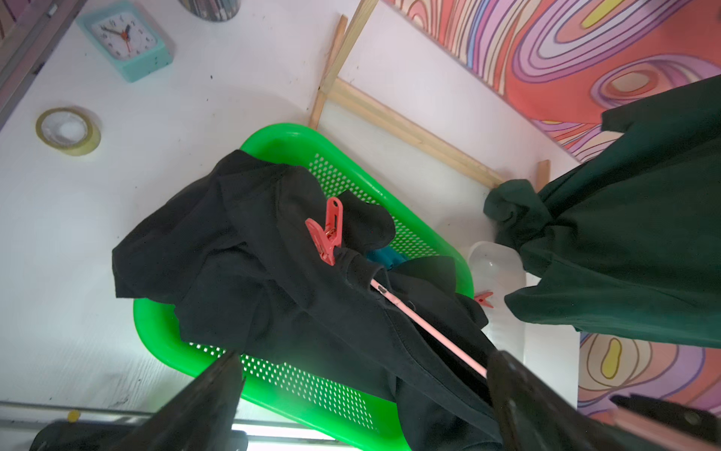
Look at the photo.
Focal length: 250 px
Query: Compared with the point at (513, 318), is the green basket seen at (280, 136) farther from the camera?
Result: No.
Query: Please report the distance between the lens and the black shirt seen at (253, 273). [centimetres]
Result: 24.8
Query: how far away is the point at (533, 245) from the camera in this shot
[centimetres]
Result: 47.9
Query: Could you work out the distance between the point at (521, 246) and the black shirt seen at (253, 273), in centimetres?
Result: 49.0
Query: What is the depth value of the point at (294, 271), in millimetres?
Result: 228
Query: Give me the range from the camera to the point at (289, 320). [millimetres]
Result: 271
